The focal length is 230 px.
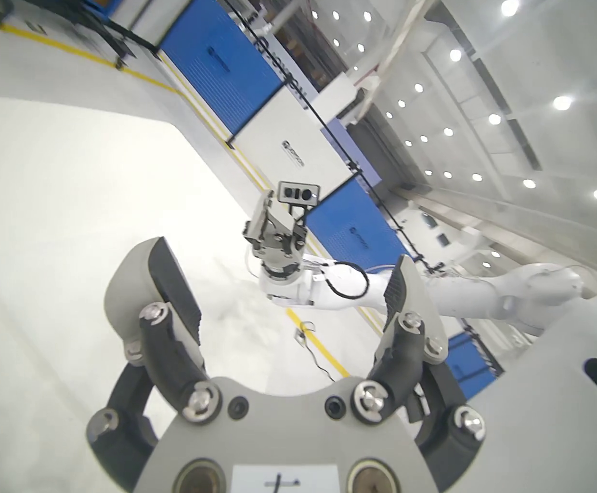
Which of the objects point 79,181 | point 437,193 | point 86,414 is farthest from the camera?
point 437,193

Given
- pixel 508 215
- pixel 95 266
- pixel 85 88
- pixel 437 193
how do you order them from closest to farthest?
1. pixel 95 266
2. pixel 85 88
3. pixel 508 215
4. pixel 437 193

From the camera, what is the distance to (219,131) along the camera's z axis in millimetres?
2960

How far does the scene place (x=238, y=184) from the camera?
2.669m

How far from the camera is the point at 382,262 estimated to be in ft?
10.798

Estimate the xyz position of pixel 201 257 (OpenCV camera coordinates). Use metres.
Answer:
(-0.189, 0.022, 0.443)

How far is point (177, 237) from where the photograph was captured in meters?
0.418

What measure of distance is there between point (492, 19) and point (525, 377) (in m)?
5.298

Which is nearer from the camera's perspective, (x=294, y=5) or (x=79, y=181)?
(x=79, y=181)

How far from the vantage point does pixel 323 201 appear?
10.231 ft

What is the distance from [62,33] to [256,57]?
1811 millimetres

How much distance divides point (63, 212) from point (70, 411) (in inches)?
9.12

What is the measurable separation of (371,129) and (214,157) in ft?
22.514

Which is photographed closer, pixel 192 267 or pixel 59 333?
pixel 59 333

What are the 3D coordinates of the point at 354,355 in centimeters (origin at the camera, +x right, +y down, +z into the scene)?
(61.9, 119.9, 251.6)

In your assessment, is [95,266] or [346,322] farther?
[346,322]

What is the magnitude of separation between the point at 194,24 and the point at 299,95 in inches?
58.01

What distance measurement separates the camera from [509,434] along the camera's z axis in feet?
0.895

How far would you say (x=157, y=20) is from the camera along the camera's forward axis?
2325 millimetres

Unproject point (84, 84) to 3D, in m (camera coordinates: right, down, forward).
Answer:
(-1.501, -1.137, 1.449)

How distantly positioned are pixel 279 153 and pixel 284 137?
202 mm

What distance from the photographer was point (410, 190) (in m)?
8.052

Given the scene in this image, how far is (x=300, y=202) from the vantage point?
370 mm
